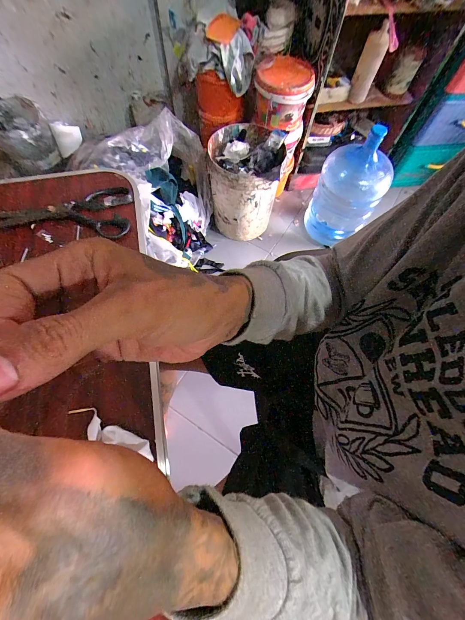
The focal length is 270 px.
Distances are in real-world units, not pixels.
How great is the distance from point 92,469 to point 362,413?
327mm

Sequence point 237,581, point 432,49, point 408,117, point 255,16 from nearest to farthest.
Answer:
point 237,581
point 255,16
point 432,49
point 408,117

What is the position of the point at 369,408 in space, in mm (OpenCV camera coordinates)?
(163, 118, 319)

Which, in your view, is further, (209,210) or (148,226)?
(209,210)

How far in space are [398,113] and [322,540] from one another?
1355 millimetres

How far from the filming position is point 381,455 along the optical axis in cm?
27.2

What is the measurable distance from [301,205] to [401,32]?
23.88 inches

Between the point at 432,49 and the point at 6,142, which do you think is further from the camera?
the point at 6,142

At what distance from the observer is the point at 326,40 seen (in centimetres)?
81.0

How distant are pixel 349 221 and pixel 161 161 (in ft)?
2.416

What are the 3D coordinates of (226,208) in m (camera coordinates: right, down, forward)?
(-0.024, -0.391, 1.028)

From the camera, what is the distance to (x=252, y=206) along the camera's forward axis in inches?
41.23

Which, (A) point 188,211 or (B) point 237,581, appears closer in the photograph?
(B) point 237,581

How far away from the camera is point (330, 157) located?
993mm

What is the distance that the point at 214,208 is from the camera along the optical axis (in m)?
1.120

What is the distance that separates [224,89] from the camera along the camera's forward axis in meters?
0.924

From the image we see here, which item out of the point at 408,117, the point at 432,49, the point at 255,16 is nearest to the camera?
the point at 255,16

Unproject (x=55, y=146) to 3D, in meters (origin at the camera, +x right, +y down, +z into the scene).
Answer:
(-0.763, -0.704, 1.153)

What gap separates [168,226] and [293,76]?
2.090 ft

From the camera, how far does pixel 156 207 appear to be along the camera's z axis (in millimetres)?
1007

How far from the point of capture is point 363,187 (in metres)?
0.964

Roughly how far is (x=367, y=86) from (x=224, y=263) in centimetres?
83.6

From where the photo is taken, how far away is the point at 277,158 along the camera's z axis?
99.5 centimetres
